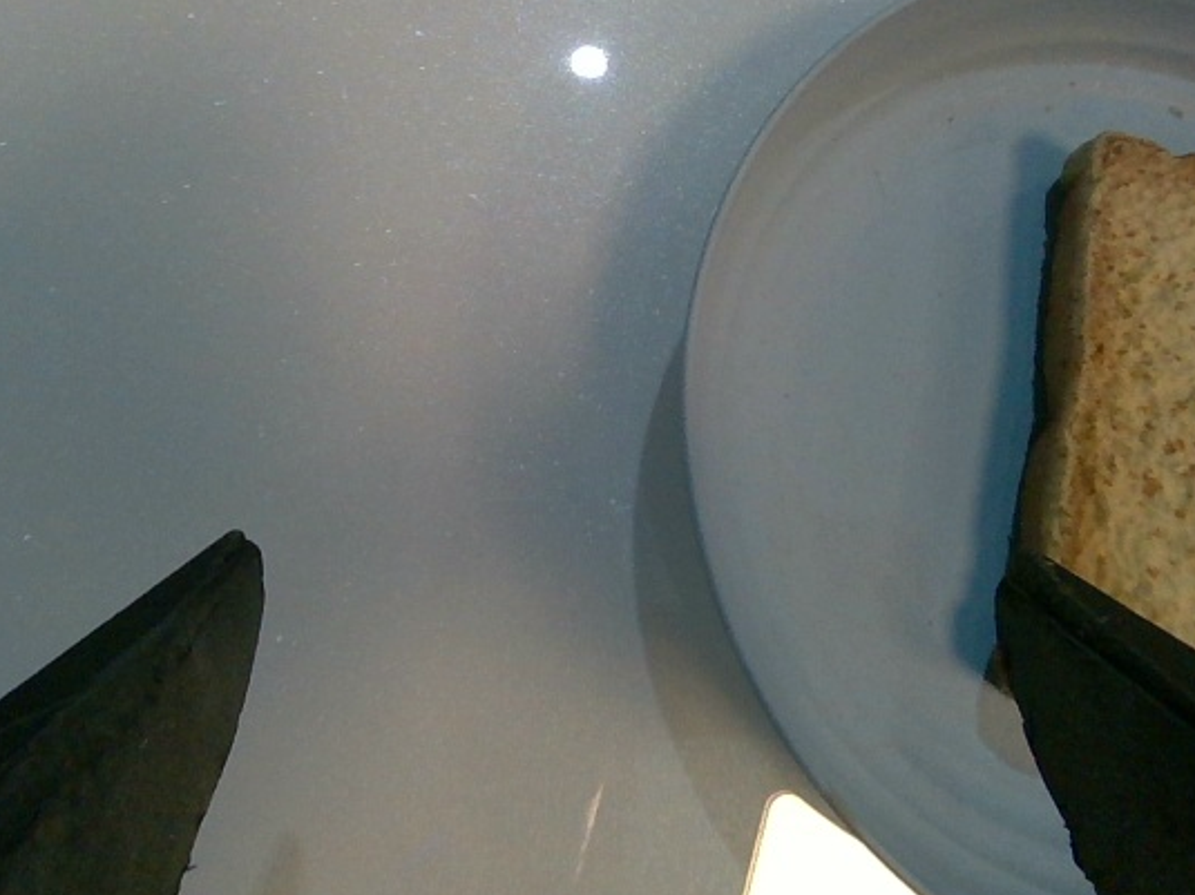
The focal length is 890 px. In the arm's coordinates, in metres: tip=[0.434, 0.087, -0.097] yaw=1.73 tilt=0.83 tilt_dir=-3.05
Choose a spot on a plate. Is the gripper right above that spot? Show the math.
Plate: at (858, 393)
Spot straight below the gripper: (549, 608)
Error right in the image ≈ 0.062 m
Error up in the image ≈ 0.043 m
Image right, in the arm's axes = (cos(yaw), sin(yaw)) = (cos(1.73), sin(1.73)) = (-0.159, 0.987)
Image up, in the arm's axes = (-sin(yaw), cos(yaw)) = (-0.987, -0.159)
Move = error right × image right + error up × image up = 0.062 × (-0.159, 0.987) + 0.043 × (-0.987, -0.159) = (-0.052, 0.054) m
Goal = tip + move = (0.434, 0.087) + (-0.052, 0.054) = (0.382, 0.141) m
Distance to move = √((-0.052)² + 0.054²) = 0.075 m
Lined up (within 0.02 m)? 0.075 ≥ 0.02, so no
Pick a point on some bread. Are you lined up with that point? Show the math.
Bread: at (1160, 416)
Spot straight below the gripper: (549, 608)
Error right in the image ≈ 0.106 m
Error up in the image ≈ 0.034 m
Image right, in the arm's axes = (cos(yaw), sin(yaw)) = (cos(1.73), sin(1.73)) = (-0.159, 0.987)
Image up, in the arm's axes = (-sin(yaw), cos(yaw)) = (-0.987, -0.159)
Move = error right × image right + error up × image up = 0.106 × (-0.159, 0.987) + 0.034 × (-0.987, -0.159) = (-0.050, 0.099) m
Goal = tip + move = (0.434, 0.087) + (-0.050, 0.099) = (0.384, 0.186) m
Distance to move = √((-0.050)² + 0.099²) = 0.111 m
Lined up (within 0.02 m)? 0.111 ≥ 0.02, so no
